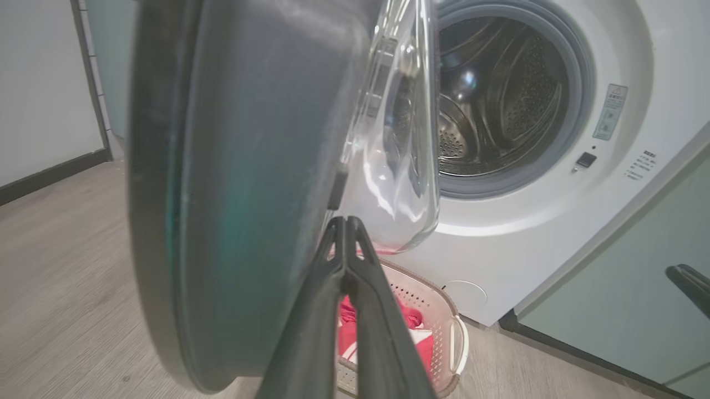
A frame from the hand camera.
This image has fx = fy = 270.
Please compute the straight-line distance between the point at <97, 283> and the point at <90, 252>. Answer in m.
I'd say 0.096 metres.

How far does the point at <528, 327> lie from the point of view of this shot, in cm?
Close to 64.9 centimetres.

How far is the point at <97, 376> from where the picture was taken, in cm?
Approximately 43.7 centimetres.

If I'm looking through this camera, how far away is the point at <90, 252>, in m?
It's roughly 0.602 metres from the lens.

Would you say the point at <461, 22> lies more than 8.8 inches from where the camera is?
Yes

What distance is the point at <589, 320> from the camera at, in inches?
The point at <589, 320> sits about 23.0 inches away.

